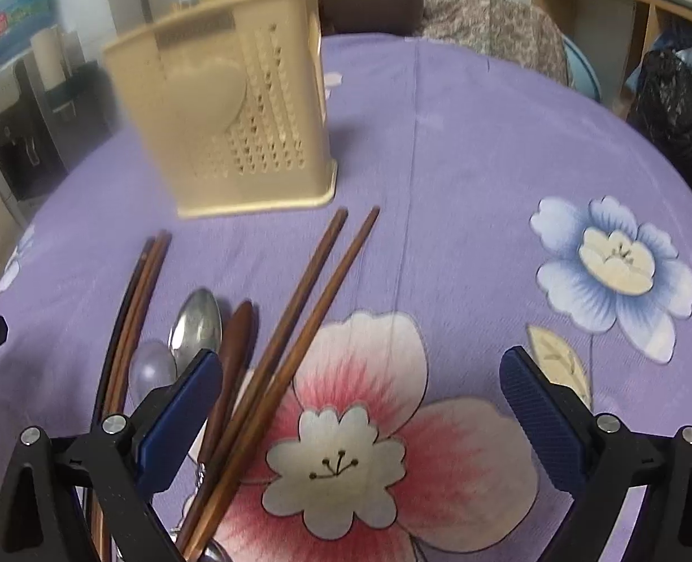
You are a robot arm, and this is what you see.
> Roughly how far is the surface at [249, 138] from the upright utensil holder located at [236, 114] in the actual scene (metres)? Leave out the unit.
0.020
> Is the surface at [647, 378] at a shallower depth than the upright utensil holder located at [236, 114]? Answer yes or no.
yes
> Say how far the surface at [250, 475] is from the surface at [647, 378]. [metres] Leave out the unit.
0.212
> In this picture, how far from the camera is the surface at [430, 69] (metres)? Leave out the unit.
0.408
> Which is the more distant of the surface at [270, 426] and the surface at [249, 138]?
surface at [249, 138]
